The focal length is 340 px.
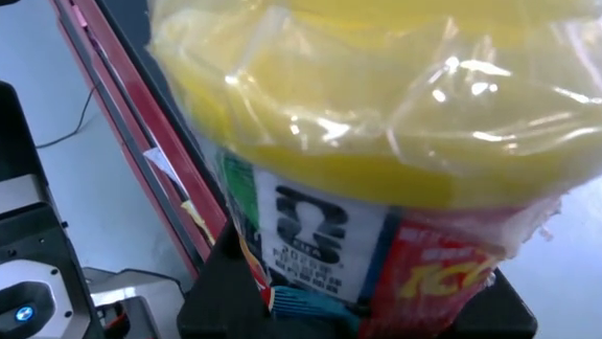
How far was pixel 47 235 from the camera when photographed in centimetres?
44.3

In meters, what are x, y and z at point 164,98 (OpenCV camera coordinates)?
(-0.157, -0.082, 0.397)

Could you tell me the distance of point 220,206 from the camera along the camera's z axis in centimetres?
34.1

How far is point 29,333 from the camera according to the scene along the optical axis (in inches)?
15.59

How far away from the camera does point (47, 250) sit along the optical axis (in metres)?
0.435

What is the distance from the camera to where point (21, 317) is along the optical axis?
399 millimetres

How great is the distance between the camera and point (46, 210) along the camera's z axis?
451 mm

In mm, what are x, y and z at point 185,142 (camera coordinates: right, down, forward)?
(-124, -29, 372)

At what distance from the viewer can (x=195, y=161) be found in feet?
1.186

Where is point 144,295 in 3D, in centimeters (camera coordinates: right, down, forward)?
(-42.0, 34.0, 92.8)

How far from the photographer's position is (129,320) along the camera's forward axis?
90.6 cm

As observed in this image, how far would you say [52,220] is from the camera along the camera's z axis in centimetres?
45.1
